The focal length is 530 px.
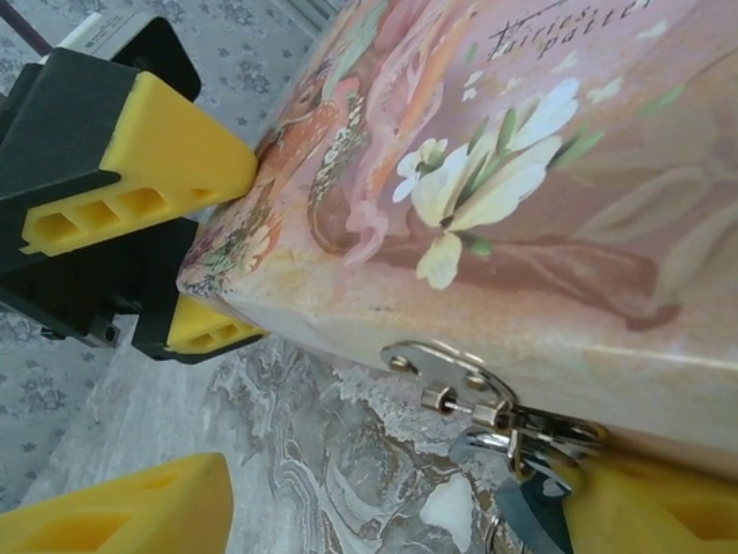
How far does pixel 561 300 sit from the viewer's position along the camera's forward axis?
0.195ft

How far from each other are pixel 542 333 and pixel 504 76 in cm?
4.3

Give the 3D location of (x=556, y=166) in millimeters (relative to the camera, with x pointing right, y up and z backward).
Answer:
(22, 13, -62)

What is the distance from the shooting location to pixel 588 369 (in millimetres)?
57

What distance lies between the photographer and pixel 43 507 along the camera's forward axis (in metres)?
0.07

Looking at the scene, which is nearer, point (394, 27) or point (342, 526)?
point (394, 27)

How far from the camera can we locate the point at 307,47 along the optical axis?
0.74 meters

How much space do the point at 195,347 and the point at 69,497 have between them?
14.8cm

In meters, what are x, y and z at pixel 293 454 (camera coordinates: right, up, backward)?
(-0.032, -0.076, -0.227)

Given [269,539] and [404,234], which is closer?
[404,234]

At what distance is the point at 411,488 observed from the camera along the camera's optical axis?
0.549 ft

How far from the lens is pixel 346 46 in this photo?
157 mm

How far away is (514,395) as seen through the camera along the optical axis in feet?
0.25

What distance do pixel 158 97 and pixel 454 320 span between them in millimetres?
116

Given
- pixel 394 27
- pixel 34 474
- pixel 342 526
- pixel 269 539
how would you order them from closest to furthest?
pixel 394 27, pixel 342 526, pixel 269 539, pixel 34 474

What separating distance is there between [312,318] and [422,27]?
0.07 meters

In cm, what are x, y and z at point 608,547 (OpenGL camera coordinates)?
(3.3, -3.8, -7.1)

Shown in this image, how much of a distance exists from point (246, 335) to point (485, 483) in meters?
0.12

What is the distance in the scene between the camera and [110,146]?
0.14 metres

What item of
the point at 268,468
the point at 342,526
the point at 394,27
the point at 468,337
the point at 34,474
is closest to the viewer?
the point at 468,337

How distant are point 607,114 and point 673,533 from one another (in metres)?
0.05

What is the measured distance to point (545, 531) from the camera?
97 mm

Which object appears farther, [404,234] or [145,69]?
[145,69]
